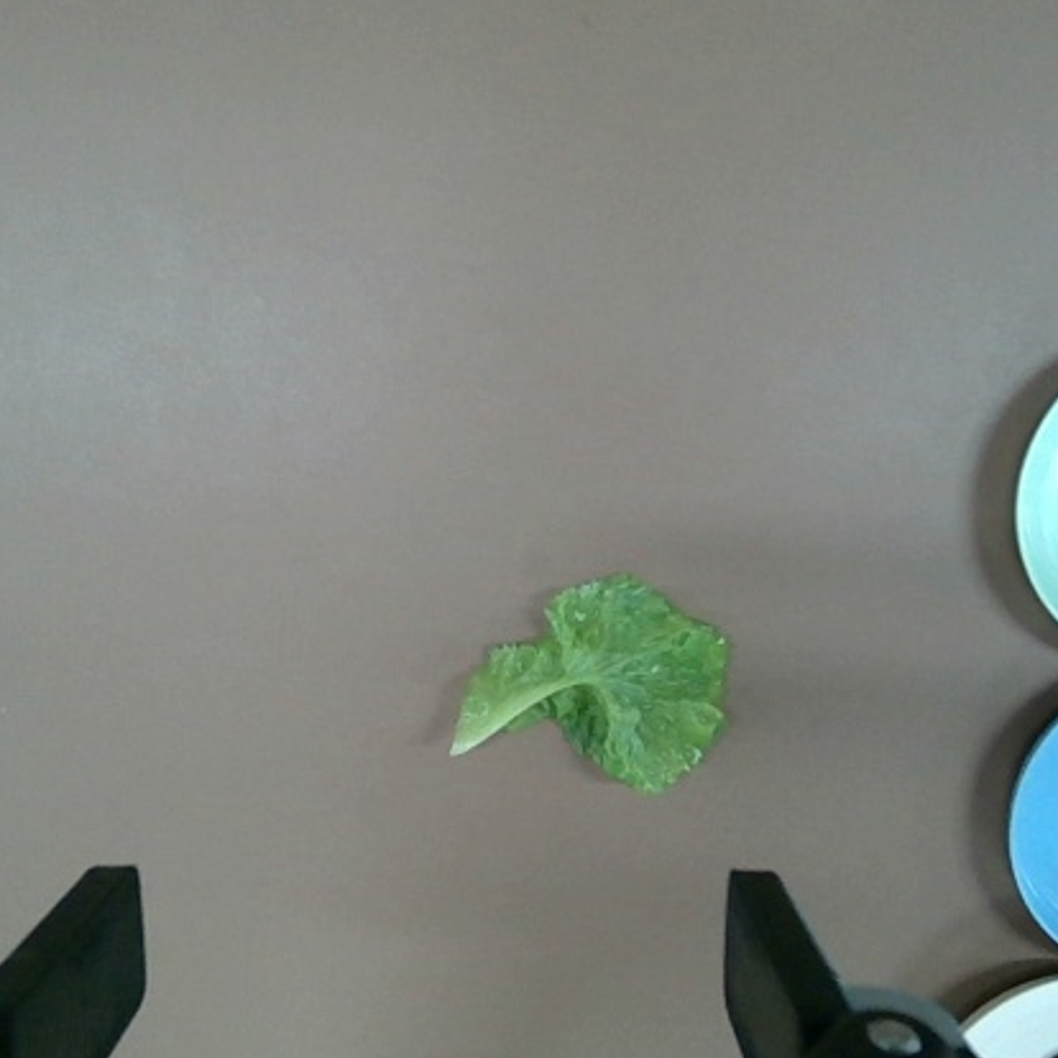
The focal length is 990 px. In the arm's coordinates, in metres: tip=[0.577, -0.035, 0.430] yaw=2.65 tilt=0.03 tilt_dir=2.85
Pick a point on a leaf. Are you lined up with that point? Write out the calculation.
Leaf: pixel (627, 670)
Going straight down, the gripper lands at: (462, 596)
Error right in the picture ~ 0.097 m
Error up in the picture ~ -0.043 m
Picture right, in the arm's axes = (cos(yaw), sin(yaw)) = (cos(2.65), sin(2.65)) = (-0.882, 0.472)
Picture up, in the arm's axes = (-sin(yaw), cos(yaw)) = (-0.472, -0.882)
Move = error right * picture right + error up * picture up = 0.097 * (-0.882, 0.472) + (-0.043) * (-0.472, -0.882) = (-0.065, 0.084) m
New position = tip + move = (0.577, -0.035) + (-0.065, 0.084) = (0.512, 0.049) m
Length of the move = sqrt((-0.065)**2 + 0.084**2) = 0.106 m
Lined up (within 0.02 m)? 0.106 >= 0.02, so no
